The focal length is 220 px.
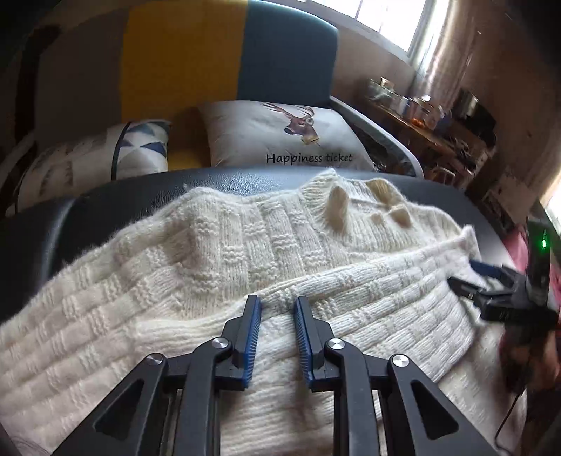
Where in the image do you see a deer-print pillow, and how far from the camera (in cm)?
(281, 137), 51.2 cm

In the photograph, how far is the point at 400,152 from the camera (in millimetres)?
523

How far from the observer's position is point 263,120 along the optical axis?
0.515 metres

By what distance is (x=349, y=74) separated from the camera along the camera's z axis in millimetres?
855

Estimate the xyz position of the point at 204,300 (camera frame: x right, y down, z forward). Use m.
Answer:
(-0.046, 0.037, 0.132)

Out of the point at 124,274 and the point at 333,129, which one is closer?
the point at 124,274

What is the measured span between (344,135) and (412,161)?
0.229m

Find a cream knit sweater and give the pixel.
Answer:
(210, 246)

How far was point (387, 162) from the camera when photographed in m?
0.584

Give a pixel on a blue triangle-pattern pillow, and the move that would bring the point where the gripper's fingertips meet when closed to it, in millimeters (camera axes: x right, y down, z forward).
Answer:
(105, 154), offset (-390, -238, 218)

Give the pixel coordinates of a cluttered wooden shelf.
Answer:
(421, 109)

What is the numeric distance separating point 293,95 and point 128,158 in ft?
1.886

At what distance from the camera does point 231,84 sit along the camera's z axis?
0.531 m

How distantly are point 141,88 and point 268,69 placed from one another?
402 mm

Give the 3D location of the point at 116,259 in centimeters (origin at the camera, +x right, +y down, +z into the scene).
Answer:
(-12.1, 1.2, 13.2)

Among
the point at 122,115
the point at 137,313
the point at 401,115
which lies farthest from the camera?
the point at 401,115

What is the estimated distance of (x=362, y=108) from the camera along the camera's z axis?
3.346 feet

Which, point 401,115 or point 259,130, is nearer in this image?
point 259,130

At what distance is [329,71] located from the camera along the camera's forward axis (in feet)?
1.987

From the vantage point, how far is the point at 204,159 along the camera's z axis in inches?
21.35

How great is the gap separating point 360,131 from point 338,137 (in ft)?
0.451
